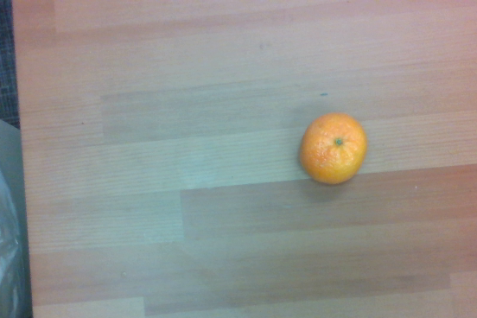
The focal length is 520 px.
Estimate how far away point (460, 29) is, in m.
0.436
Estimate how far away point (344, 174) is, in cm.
39.9
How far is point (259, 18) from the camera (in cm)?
44.1
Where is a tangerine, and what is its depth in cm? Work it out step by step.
Pixel: (333, 149)
Edges: (333, 113), (333, 184)
Apparent size = 184 - 113 = 71 px
Actual size ~ 5.4 cm
Distance = focal length * actual size / apparent size = 520 * 5.4 / 71 = 39.5 cm
